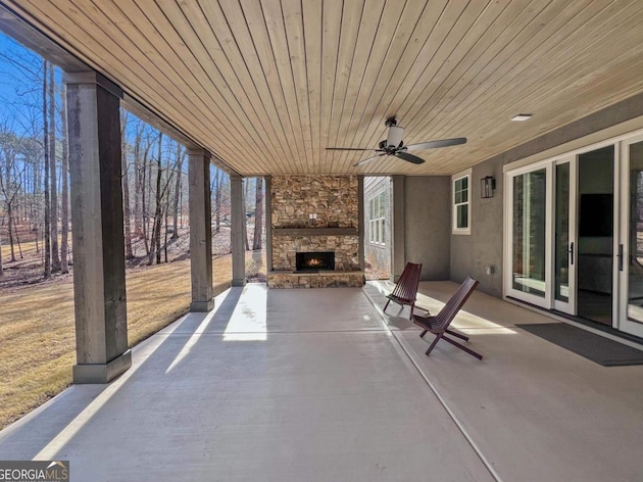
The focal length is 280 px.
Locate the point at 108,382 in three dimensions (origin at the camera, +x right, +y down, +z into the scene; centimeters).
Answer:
(-193, 128, 257)

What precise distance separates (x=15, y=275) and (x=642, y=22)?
1035 centimetres

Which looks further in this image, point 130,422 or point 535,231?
point 535,231

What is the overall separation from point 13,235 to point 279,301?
6456 millimetres

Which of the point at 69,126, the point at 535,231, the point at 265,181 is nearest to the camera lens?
the point at 69,126

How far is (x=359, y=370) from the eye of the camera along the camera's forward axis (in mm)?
2753

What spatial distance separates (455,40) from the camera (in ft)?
7.02

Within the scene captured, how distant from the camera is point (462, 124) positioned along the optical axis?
12.8 feet

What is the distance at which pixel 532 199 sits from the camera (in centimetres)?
475

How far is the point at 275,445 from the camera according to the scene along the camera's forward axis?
1.79 meters

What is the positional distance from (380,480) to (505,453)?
2.65 ft

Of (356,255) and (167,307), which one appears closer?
(167,307)

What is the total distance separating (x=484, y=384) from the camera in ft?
8.09

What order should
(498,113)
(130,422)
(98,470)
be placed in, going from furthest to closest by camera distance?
(498,113) > (130,422) > (98,470)

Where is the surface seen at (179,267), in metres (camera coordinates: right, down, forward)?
(-4.91, 0.90, 9.75)

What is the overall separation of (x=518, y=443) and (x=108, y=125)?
4.08m

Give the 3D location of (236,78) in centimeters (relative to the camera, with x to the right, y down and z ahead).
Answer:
(-80, -152, 263)

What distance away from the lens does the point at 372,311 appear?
474 centimetres

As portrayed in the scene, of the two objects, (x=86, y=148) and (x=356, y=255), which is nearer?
(x=86, y=148)

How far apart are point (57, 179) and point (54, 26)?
21.6 feet

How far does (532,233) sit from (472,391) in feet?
11.9

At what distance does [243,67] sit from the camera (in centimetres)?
247

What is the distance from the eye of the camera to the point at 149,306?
5.19m
